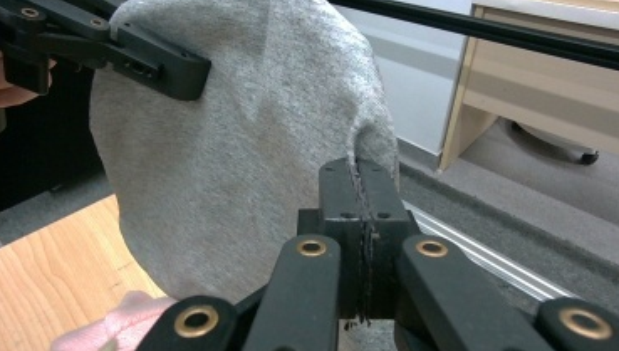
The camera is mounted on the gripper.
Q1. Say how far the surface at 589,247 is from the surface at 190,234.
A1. It's about 141 centimeters.

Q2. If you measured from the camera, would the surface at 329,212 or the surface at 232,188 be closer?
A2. The surface at 329,212, it seems.

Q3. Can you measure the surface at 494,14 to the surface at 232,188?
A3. Close to 121 centimeters.

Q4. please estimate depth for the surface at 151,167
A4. The depth is 21 centimeters.

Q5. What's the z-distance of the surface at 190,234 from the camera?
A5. I'd say 21 centimeters.

